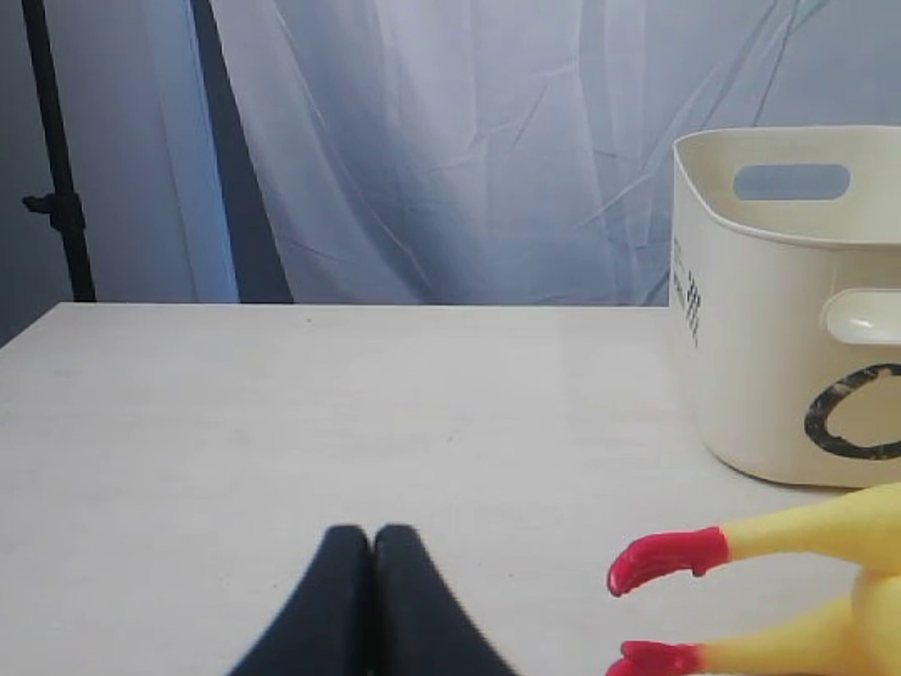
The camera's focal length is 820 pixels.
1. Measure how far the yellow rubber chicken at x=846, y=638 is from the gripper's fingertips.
11.0 in
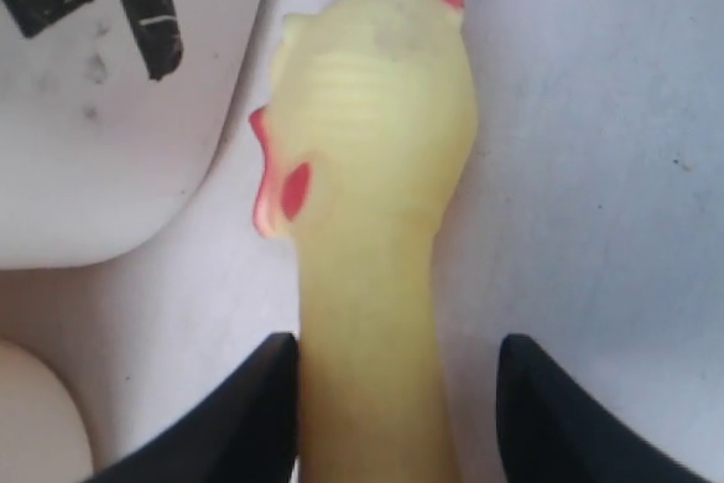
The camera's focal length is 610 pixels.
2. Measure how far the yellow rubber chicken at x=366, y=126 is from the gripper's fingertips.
1.9 in
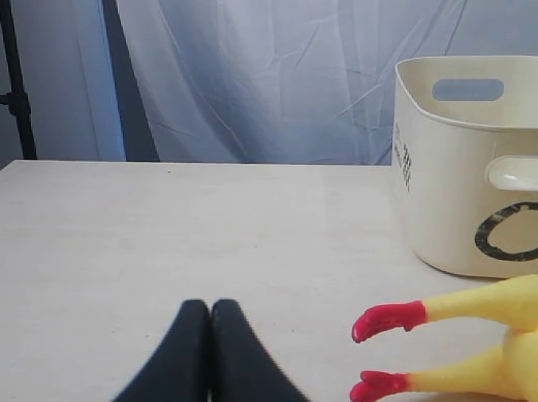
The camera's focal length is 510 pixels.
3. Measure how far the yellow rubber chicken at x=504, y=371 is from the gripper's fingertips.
10.9 in
